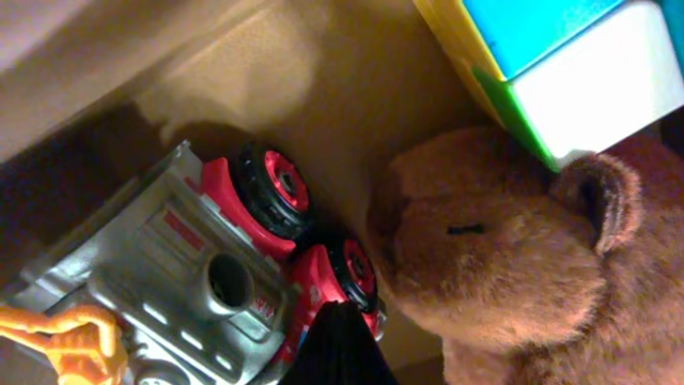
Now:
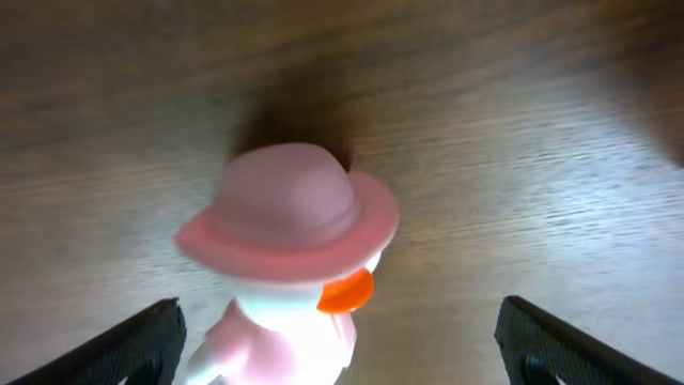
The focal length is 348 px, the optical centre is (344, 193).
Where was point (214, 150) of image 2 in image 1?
out of view
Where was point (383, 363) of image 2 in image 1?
out of view
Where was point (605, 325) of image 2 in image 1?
out of view
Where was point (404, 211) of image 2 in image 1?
out of view
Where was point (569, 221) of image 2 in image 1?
out of view
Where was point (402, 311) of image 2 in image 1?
out of view
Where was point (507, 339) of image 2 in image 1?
on the gripper
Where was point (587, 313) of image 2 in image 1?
out of view
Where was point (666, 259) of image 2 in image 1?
out of view
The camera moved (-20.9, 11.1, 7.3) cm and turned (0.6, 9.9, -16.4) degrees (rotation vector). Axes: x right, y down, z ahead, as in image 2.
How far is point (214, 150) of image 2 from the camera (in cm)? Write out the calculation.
In image 1: out of view, so can't triangulate
Depth ≈ 12.8 cm
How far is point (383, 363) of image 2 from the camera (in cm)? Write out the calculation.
In image 1: out of view, so can't triangulate
Depth ≈ 18.9 cm
